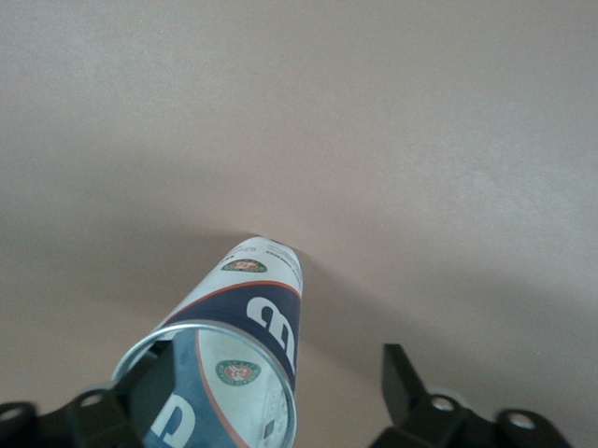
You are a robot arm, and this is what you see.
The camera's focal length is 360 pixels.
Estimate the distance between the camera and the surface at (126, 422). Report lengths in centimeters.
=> 9.2
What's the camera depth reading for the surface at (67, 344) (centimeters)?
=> 36.3
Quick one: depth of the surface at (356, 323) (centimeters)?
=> 35.2
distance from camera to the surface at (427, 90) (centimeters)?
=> 31.6
